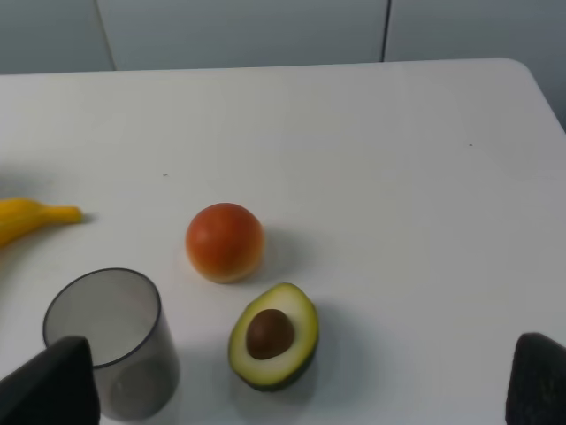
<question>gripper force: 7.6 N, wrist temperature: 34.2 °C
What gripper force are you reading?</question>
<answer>7.6 N</answer>
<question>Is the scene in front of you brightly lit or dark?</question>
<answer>Brightly lit</answer>
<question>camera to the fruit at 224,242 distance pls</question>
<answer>41.8 cm</answer>
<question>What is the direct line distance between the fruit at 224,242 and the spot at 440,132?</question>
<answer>29.5 cm</answer>
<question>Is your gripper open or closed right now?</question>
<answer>Open</answer>
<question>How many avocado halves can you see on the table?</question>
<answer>There is one avocado half.</answer>
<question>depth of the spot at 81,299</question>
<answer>34.3 cm</answer>
